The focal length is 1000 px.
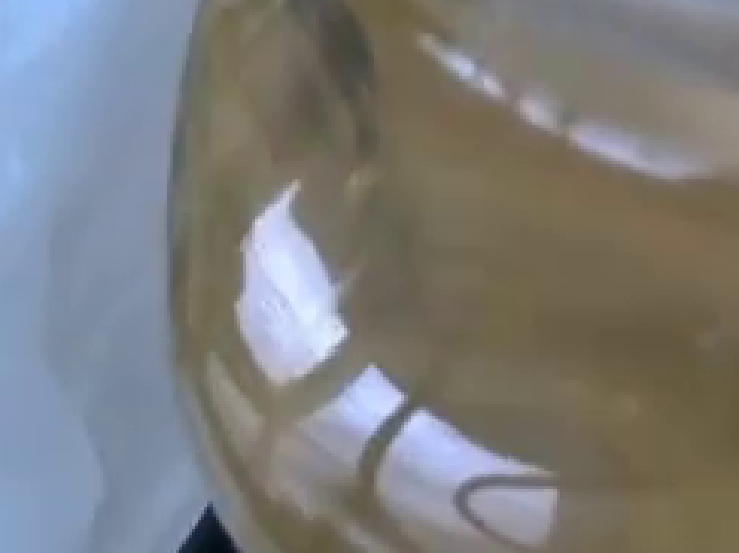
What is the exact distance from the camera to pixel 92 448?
0.574 feet

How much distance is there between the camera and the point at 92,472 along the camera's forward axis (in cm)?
17.6

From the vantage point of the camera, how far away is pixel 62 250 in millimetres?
158

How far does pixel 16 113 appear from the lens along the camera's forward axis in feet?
0.49

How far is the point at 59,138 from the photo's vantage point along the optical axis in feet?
0.50

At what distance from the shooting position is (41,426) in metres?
0.17
